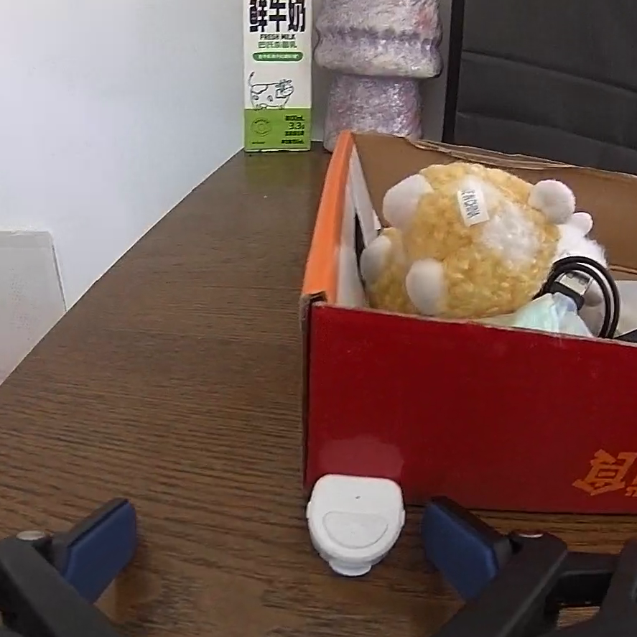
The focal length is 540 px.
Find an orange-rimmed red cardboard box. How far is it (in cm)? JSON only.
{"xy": [479, 414], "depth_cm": 13.7}
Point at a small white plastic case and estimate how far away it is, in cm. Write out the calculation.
Pixel: (355, 518)
Edges: (355, 476), (355, 575)
Size in pixels = 575 - 476 = 99 px
Physical size ≈ 3.0 cm
Distance from the camera = focal length * physical size / size in pixels = 540 * 3.0 / 99 = 16.4 cm
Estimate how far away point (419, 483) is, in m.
0.158
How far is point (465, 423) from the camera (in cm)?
14.0
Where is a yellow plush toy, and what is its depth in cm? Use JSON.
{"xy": [471, 243], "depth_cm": 15.6}
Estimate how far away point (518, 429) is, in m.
0.138
